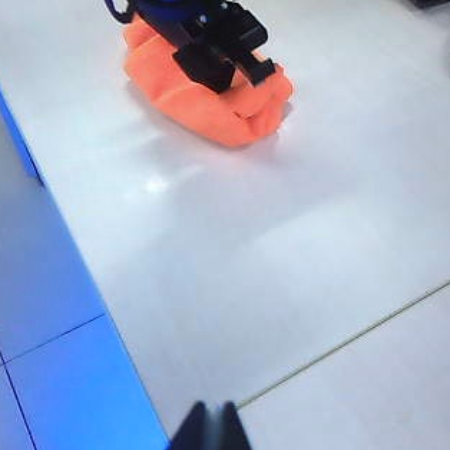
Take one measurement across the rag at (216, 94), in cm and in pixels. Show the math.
Physical size ~ 13.9 cm
Endpoints: (123, 63), (283, 116)
Apparent size = sqrt((283 - 123)**2 + (116 - 63)**2) = 169 px
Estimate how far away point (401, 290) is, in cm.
44.5
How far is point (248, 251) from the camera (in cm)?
45.6
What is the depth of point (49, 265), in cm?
127.9
